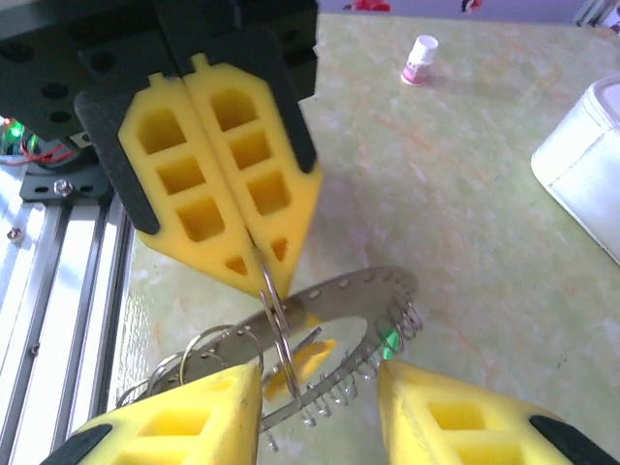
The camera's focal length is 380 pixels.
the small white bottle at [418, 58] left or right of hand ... right
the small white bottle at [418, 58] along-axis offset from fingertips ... 41 cm
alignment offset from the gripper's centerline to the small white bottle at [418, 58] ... 12 cm to the right / 7 cm up
